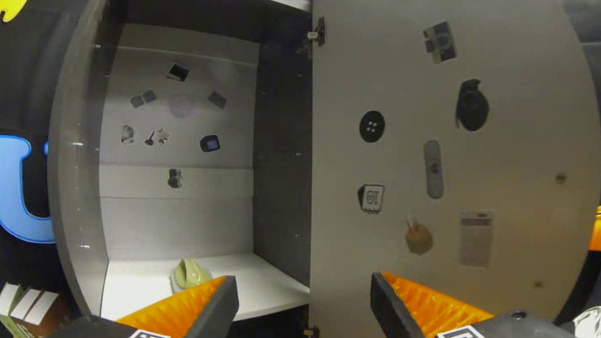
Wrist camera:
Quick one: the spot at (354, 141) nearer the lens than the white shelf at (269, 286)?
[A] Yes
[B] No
[A] Yes
